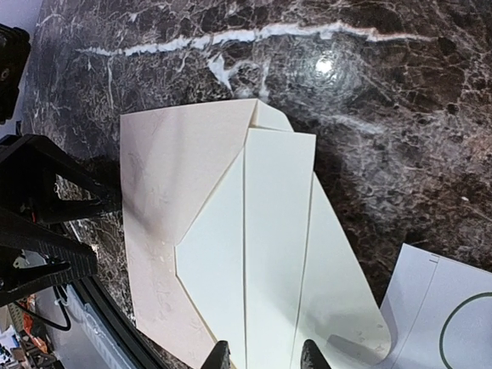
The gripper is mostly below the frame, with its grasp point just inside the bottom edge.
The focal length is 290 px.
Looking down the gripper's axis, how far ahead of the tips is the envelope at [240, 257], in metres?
roughly 0.043 metres
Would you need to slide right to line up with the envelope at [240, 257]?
no
